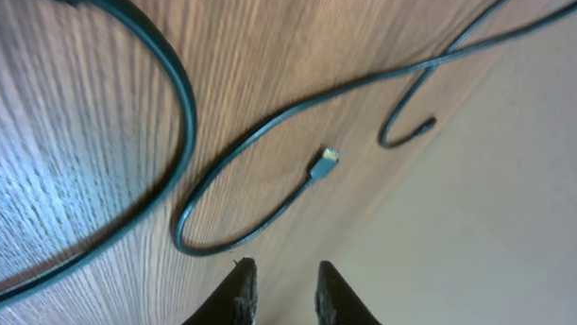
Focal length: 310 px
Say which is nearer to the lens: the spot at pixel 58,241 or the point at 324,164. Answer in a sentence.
Comparing the spot at pixel 58,241 with the point at 324,164, the nearer to the camera is the spot at pixel 58,241.

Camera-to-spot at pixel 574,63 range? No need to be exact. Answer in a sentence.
The spot at pixel 574,63 lies at roughly 30 centimeters from the camera.

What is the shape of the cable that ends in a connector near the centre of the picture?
The cable bends back on itself in a hook-like curve.

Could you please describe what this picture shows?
The picture shows dark cables lying on a brown wood-grain surface beside a pale area, with the dark tips of a gripper visible at the bottom edge.

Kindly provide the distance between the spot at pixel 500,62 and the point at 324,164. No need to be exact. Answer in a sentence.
The real-world distance between the spot at pixel 500,62 and the point at 324,164 is approximately 27 centimeters.

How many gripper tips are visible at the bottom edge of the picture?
Two gripper tips are visible.

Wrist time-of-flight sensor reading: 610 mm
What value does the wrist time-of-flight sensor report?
610 mm

